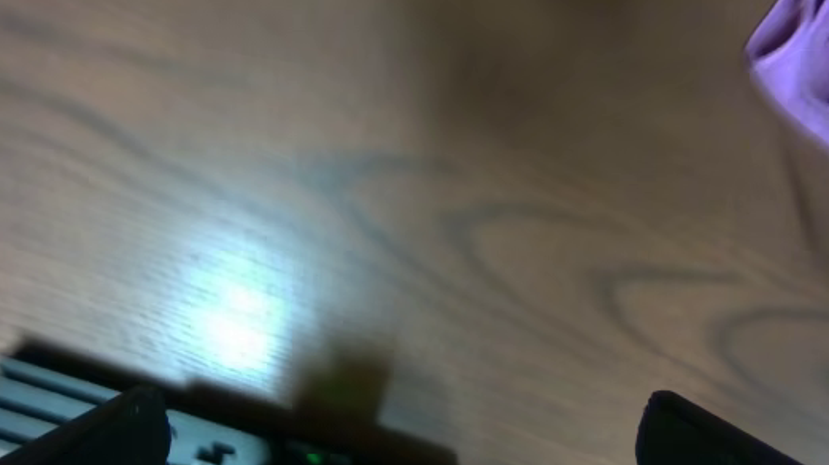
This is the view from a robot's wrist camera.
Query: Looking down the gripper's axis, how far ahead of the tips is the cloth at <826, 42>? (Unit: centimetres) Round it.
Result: 27 cm
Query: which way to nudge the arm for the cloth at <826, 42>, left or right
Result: right
